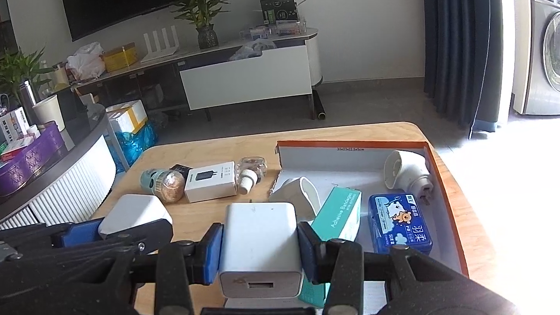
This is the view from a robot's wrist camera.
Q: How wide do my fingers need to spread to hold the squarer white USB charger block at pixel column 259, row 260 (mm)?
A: 32 mm
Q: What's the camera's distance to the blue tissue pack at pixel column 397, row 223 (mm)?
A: 269 mm
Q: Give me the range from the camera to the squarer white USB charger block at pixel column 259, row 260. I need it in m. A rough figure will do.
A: 0.11 m
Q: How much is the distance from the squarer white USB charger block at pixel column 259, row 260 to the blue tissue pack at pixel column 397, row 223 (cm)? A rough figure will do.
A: 21 cm
